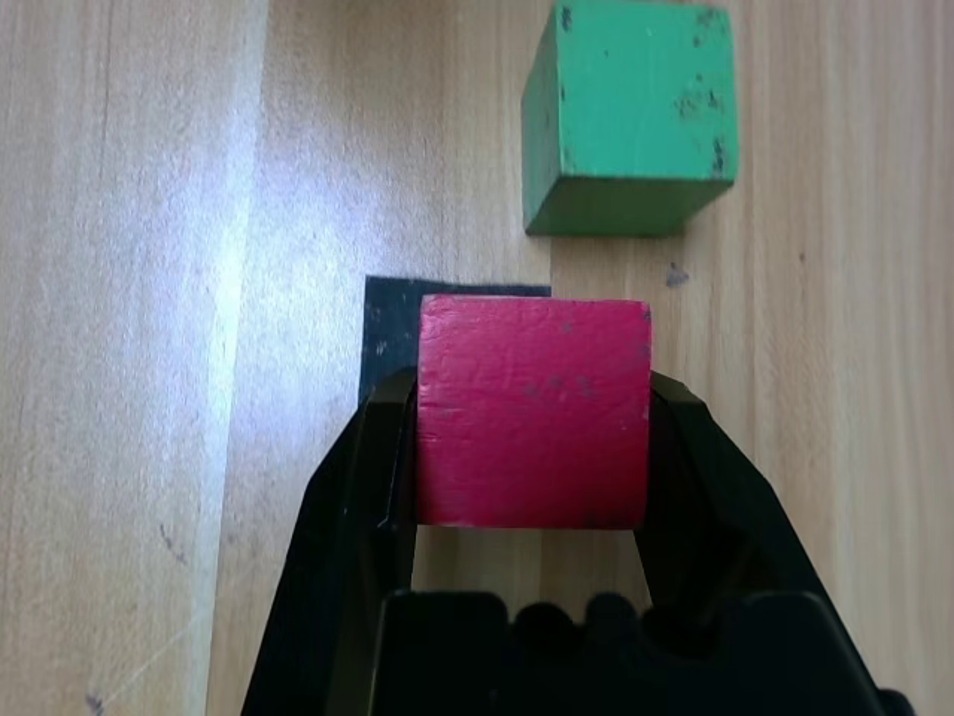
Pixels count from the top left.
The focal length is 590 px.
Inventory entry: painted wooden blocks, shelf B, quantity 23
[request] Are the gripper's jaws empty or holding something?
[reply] The gripper's jaws are holding a block.
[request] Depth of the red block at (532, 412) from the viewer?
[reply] Around 0.104 metres.
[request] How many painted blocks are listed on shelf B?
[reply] The inventory lists 23 painted wooden blocks on shelf B.
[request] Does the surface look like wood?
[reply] Yes, it does.
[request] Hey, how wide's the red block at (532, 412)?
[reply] Best guess: 0.040 metres.
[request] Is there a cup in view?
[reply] No, there is no cup in view.
